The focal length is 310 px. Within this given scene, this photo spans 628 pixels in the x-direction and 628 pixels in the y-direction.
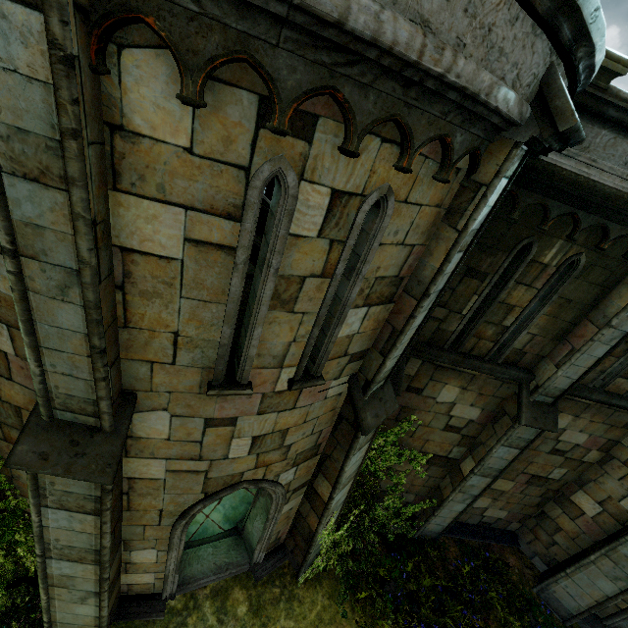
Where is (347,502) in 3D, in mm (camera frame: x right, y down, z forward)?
(923, 5151, 8562)

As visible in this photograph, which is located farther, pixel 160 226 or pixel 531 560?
pixel 531 560

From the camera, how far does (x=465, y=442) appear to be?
790 cm

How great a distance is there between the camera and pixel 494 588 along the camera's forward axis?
845cm

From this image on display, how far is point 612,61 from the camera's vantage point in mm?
3619

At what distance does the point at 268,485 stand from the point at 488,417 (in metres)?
5.41

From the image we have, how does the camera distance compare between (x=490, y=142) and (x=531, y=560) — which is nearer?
(x=490, y=142)

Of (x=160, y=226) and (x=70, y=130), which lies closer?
(x=70, y=130)

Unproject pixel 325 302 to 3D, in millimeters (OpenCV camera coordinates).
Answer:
(122, -122, 3395)

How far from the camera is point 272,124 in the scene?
2.16 metres

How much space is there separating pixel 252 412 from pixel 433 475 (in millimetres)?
6676

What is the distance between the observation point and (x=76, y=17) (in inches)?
65.1

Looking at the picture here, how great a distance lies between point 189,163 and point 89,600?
6.52 m

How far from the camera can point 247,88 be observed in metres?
2.07

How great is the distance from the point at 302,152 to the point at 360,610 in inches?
380

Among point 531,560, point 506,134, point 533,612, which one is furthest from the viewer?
point 531,560

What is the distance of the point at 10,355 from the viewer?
3.45 m

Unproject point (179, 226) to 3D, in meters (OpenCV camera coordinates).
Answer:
(-1.09, -0.71, 2.55)

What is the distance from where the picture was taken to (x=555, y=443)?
7.97 m

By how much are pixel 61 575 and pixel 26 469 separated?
255cm

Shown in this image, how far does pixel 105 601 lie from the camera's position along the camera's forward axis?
478 cm

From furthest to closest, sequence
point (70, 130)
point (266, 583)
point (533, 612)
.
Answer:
point (533, 612) > point (266, 583) > point (70, 130)

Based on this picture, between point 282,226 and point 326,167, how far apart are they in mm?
585
